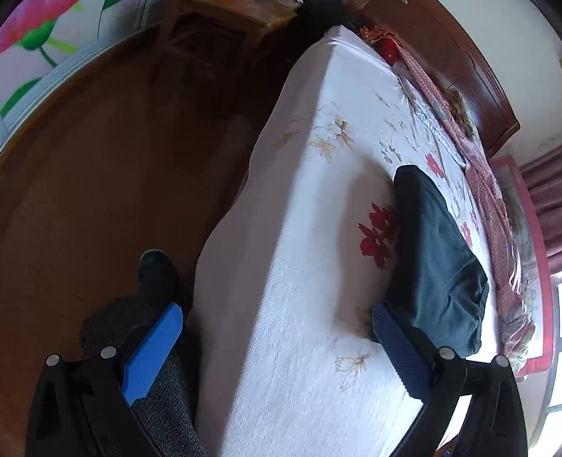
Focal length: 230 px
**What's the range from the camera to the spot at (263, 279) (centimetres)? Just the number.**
18.1

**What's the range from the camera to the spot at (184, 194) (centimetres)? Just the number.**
68.6

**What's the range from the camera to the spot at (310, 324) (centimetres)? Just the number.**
18.0

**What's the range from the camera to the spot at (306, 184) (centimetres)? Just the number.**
23.2

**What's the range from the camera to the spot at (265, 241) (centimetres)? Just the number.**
20.5

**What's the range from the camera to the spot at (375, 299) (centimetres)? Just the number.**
22.9

